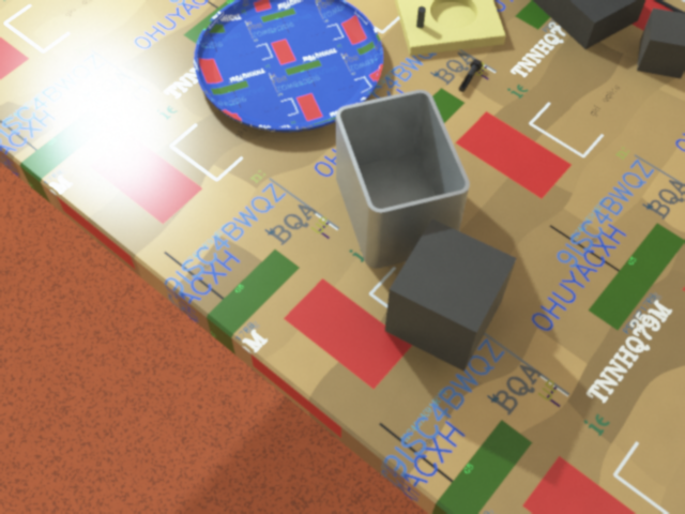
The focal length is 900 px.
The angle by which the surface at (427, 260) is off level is 0°.
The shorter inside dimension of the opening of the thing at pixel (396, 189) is 5.7 cm.
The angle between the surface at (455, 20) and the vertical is 90°.
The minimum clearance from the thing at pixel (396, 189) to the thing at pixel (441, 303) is 0.5 cm.
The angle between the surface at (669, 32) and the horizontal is 0°.
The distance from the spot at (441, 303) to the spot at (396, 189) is 12.5 cm.
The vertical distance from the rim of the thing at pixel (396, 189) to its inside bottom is 6.3 cm.
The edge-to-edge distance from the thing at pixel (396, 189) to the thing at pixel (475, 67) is 6.3 cm.
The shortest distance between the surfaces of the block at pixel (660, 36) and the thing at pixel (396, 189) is 17.9 cm.
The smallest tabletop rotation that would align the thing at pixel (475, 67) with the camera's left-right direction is 62°.
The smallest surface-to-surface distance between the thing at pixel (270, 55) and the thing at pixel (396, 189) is 3.1 cm.
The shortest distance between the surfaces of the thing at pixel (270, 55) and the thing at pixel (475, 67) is 5.6 cm.
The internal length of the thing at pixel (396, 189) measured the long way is 7.6 cm.
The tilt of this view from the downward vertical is 30°.
